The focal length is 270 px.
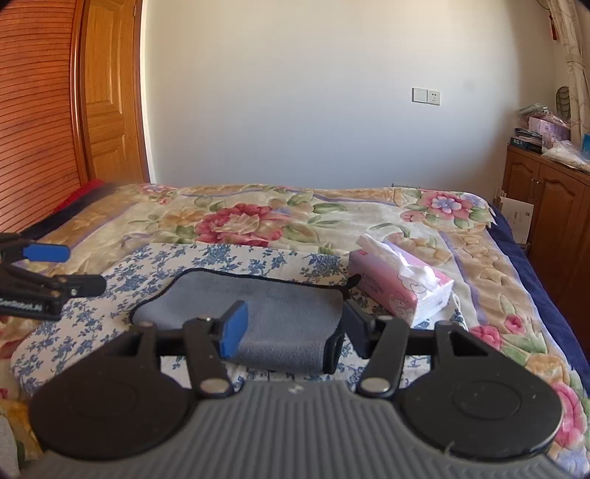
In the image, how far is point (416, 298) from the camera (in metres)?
0.328

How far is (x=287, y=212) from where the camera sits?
0.807 metres

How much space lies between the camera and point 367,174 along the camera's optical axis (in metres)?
1.589

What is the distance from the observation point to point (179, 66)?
1.477 m

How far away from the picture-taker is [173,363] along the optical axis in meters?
0.292

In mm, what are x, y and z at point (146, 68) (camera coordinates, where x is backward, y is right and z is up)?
(-1510, -1114, 1293)

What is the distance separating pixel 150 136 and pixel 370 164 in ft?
5.278

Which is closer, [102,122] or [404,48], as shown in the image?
[404,48]

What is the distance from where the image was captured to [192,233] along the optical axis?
69.9cm

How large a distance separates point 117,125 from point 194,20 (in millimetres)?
898

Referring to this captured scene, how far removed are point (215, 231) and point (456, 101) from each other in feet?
4.919

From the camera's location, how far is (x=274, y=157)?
1673mm

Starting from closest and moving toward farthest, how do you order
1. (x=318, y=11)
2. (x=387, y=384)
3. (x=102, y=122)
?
(x=387, y=384), (x=318, y=11), (x=102, y=122)

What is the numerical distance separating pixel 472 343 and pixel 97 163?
1904 mm

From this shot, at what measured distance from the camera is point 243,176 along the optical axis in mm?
1777

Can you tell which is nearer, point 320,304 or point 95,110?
point 320,304

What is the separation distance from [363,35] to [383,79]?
0.297m

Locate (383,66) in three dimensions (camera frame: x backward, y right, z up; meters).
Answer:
(-1.269, 0.498, 0.995)

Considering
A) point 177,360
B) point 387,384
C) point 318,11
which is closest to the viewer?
point 387,384

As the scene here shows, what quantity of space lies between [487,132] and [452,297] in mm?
1480

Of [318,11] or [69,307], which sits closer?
[69,307]

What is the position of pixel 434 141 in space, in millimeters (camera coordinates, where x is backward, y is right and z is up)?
(-1395, 819, 593)

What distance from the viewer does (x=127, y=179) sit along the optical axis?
1.648 meters
